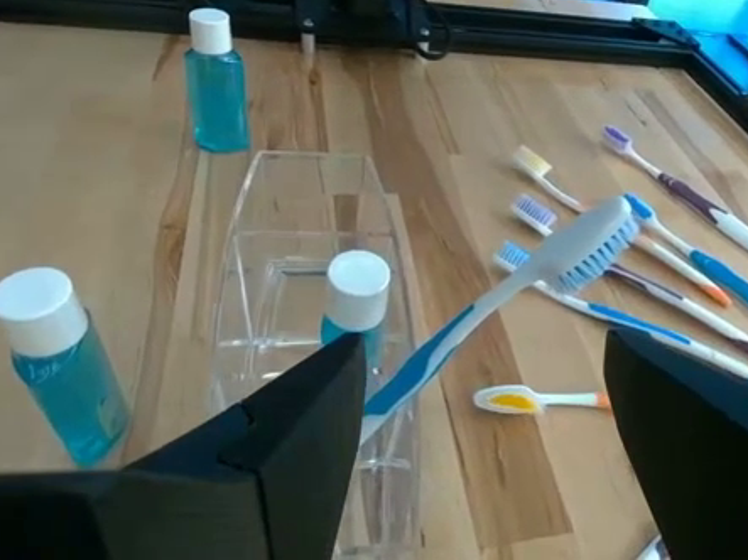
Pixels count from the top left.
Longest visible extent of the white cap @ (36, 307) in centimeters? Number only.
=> 2.9
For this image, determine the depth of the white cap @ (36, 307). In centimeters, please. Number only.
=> 16.8
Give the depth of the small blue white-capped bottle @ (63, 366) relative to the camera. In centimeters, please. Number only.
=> 18.4
